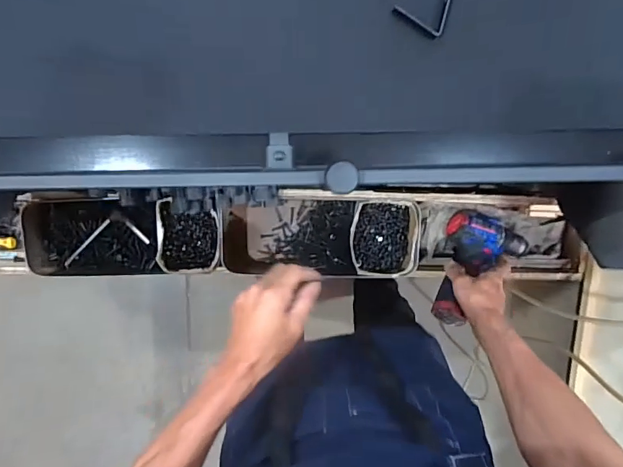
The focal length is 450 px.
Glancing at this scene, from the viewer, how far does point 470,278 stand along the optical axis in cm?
66.6

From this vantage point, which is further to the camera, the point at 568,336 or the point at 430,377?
the point at 568,336

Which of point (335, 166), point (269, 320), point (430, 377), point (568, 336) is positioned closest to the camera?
point (335, 166)

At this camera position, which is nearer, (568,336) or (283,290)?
(283,290)

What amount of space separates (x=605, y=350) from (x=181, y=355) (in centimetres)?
119.6

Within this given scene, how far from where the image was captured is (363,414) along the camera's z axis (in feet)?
1.61

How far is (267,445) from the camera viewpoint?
18.30 inches

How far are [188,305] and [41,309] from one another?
23.47 inches

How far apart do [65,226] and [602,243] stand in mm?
772

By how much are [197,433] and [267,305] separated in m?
0.15

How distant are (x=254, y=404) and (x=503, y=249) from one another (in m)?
0.48

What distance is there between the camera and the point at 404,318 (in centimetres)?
102.2

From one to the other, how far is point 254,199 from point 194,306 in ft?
2.75

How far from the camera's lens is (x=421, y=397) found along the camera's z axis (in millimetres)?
563

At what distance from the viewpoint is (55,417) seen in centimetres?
163.6

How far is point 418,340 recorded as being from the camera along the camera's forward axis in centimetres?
79.7

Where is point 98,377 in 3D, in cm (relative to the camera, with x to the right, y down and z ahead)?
(-76.3, 51.6, 155.9)

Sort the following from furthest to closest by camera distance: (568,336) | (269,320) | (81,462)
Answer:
(81,462)
(568,336)
(269,320)

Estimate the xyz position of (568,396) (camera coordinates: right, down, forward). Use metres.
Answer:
(0.266, 0.169, 0.476)

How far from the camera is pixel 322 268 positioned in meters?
0.75

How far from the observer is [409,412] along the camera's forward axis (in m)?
0.50

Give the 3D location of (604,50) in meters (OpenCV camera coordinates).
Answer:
(0.317, -0.199, 0.504)

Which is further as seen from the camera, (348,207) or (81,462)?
(81,462)
